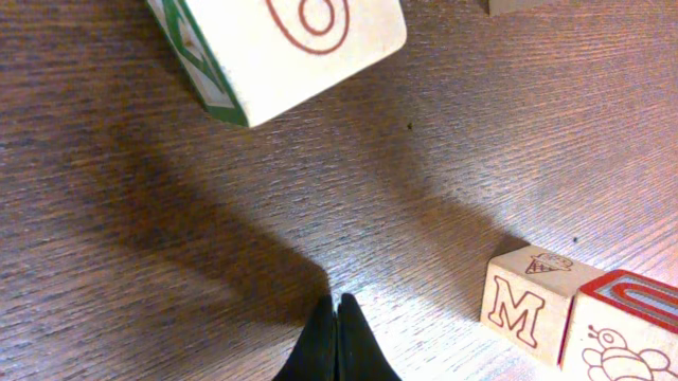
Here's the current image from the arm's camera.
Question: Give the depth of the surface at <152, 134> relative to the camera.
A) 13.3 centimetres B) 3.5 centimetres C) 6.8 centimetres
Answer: C

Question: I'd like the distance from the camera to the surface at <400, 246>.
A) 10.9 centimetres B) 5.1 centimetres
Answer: A

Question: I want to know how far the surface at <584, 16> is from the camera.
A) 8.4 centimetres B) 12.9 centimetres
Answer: B

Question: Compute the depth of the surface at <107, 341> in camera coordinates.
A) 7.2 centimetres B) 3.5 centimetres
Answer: A

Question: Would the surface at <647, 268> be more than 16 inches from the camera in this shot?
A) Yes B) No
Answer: B

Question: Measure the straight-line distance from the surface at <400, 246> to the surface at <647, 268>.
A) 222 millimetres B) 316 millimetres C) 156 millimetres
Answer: A

